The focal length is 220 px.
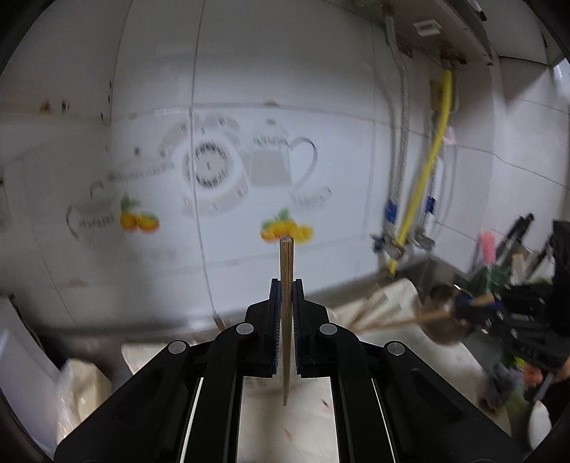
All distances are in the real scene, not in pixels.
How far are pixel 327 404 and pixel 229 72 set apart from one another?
57.1 cm

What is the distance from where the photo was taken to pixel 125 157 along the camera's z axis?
0.231 meters

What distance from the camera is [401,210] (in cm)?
48.4

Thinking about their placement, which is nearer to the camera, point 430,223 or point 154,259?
point 154,259

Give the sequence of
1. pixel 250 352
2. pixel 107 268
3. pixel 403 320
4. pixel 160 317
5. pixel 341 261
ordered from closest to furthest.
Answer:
pixel 250 352 < pixel 107 268 < pixel 160 317 < pixel 341 261 < pixel 403 320

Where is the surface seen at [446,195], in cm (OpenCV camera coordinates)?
(47.5, -10.3, 52.4)

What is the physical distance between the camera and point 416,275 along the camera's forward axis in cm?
59.7

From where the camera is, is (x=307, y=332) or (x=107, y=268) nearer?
(x=307, y=332)

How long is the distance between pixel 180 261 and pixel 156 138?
19.4 centimetres

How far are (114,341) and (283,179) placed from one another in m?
0.444

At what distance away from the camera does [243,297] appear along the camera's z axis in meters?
0.397

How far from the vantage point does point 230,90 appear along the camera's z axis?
0.258 metres

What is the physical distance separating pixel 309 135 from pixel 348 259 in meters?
0.277

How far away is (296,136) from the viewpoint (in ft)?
1.064

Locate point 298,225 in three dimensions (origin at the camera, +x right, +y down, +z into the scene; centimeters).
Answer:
(1.9, -0.8, 38.6)

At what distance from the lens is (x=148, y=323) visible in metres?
0.332

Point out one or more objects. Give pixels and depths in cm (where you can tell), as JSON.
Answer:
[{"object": "white cloth", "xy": [285, 420]}, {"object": "tiled wall", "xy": [249, 71], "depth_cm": 25.6}, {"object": "wooden handle", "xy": [427, 316], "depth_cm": 43.8}]

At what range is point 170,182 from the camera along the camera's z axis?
0.898ft
